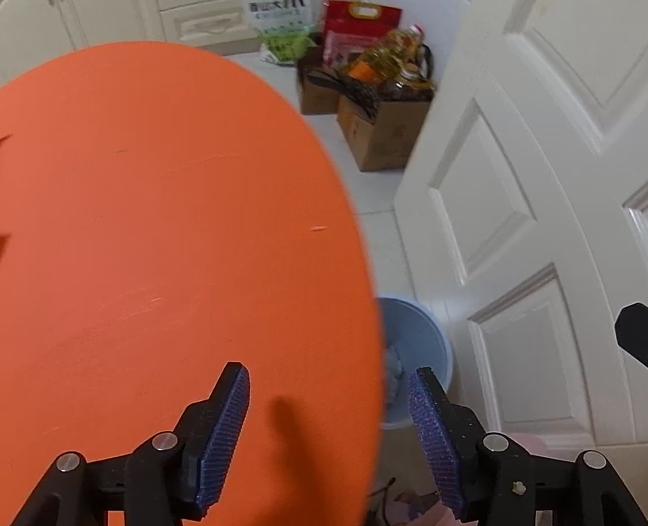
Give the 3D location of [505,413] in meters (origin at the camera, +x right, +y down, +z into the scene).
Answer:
(0.326, 0.265, 0.544)

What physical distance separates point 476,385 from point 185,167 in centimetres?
66.2

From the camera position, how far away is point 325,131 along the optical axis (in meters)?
1.210

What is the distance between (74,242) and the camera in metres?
0.178

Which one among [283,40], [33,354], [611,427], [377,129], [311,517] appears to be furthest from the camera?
[283,40]

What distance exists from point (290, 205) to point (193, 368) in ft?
0.324

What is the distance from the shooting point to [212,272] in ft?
0.569

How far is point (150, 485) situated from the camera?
0.060m

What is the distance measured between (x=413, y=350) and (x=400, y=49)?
80.6 cm

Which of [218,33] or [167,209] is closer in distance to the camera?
[167,209]

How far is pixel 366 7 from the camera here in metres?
0.931

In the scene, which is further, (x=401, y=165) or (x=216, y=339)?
(x=401, y=165)

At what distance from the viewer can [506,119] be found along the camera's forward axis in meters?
0.462

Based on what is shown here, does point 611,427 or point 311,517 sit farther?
point 611,427

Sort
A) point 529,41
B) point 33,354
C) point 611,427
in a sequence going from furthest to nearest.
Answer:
1. point 529,41
2. point 611,427
3. point 33,354

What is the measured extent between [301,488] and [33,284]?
0.190 metres

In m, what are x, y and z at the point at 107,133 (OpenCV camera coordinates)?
(-0.159, -0.099, 0.218)

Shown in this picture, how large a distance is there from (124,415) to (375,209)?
39.66 inches

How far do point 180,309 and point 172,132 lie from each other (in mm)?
129

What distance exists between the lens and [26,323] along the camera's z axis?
15.4 centimetres

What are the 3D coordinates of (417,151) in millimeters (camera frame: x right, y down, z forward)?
(226, -272, 825)

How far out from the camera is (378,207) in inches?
42.85

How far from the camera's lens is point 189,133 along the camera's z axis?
0.218 meters
